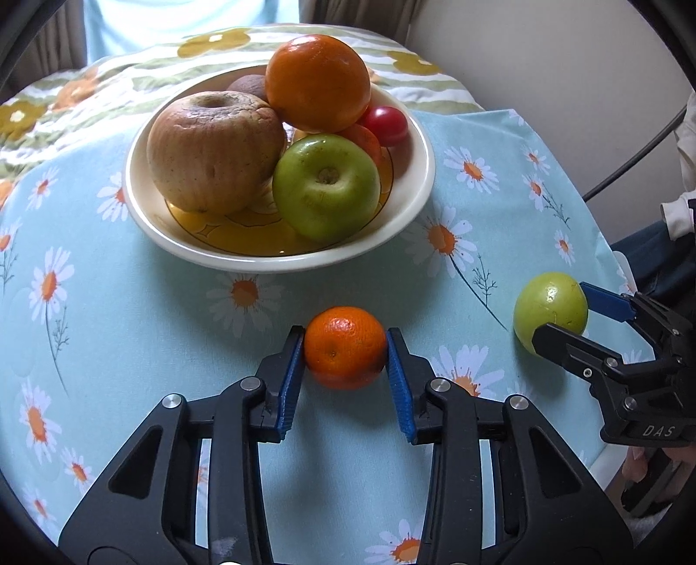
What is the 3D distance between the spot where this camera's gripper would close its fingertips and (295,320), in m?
0.026

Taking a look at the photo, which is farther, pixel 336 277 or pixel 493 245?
pixel 493 245

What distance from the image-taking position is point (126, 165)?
108mm

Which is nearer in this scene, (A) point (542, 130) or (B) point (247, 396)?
(B) point (247, 396)

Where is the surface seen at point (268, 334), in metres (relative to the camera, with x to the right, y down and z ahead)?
(-0.038, 0.034, 0.125)

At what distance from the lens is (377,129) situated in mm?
158

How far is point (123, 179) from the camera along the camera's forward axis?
10.5 centimetres

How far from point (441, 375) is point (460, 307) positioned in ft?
0.143

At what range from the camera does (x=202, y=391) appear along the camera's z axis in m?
0.105

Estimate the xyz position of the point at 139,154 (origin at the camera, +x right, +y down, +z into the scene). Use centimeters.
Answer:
(-12.9, -7.0, 12.0)

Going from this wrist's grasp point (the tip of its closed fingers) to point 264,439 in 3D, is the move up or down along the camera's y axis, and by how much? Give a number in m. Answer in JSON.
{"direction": "down", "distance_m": 0.017}

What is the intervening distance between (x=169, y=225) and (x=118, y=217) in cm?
6.3

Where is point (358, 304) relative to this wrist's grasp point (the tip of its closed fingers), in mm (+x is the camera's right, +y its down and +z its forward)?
(7, -14, 10)

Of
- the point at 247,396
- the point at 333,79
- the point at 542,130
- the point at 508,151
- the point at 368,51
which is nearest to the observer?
the point at 247,396

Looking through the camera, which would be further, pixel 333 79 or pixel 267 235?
pixel 267 235

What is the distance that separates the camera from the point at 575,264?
20.1cm

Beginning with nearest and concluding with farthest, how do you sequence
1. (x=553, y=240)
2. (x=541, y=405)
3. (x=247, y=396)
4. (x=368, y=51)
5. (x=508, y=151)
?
(x=247, y=396), (x=541, y=405), (x=553, y=240), (x=508, y=151), (x=368, y=51)

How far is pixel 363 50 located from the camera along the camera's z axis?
704mm

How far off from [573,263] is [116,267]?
1.247 feet

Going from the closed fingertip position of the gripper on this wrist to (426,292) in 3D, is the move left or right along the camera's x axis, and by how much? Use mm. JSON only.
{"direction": "right", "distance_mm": 47}

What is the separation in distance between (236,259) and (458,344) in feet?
0.412

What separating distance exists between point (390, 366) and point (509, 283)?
0.411 ft

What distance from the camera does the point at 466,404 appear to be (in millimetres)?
65

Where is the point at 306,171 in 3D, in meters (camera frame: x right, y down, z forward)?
(-0.016, -0.039, 0.105)

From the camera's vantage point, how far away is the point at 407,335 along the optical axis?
0.454 feet

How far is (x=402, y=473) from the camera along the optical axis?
4.13 inches

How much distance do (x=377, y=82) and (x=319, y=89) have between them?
63.3cm
